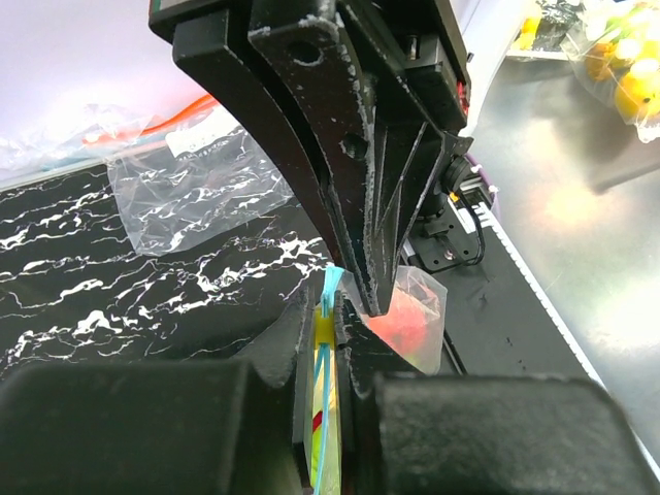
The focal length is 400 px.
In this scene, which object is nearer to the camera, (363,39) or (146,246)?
(363,39)

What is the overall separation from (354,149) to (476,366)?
0.376m

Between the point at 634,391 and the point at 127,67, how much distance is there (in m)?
0.683

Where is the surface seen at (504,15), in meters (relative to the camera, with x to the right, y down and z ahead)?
(0.151, -0.206, 0.348)

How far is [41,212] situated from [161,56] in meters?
0.280

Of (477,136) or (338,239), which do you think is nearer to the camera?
(338,239)

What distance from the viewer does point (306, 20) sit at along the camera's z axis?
86 millimetres

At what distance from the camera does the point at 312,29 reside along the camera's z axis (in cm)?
8.7

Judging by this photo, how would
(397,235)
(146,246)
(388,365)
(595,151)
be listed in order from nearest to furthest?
1. (388,365)
2. (397,235)
3. (146,246)
4. (595,151)

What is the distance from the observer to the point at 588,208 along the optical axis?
52.2 centimetres

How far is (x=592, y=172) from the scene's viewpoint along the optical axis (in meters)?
0.552

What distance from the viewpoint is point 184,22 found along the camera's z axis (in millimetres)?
106

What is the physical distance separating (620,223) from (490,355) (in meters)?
0.258

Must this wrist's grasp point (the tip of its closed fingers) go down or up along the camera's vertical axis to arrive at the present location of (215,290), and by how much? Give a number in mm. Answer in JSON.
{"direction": "down", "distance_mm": 28}

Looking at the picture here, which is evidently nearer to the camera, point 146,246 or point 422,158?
point 422,158

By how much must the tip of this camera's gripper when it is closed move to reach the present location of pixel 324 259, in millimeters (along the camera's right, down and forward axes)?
(-7, -9, 356)

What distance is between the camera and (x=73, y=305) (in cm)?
48.7

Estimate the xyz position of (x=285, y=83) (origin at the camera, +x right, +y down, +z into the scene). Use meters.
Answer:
(-0.012, -0.044, 0.104)

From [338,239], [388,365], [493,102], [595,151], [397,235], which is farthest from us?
[493,102]

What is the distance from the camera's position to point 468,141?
1.362ft

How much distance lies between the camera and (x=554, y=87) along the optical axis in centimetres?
64.0

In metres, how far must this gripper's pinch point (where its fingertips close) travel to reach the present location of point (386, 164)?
0.057

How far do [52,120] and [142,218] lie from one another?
0.226 metres

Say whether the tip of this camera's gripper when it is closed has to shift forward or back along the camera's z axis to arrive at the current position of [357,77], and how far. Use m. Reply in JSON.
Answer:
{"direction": "back", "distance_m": 0.050}

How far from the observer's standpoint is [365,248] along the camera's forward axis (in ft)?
0.479

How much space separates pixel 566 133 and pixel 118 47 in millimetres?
652

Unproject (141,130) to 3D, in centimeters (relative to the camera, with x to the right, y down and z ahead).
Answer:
(-29.6, -18.9, 62.4)
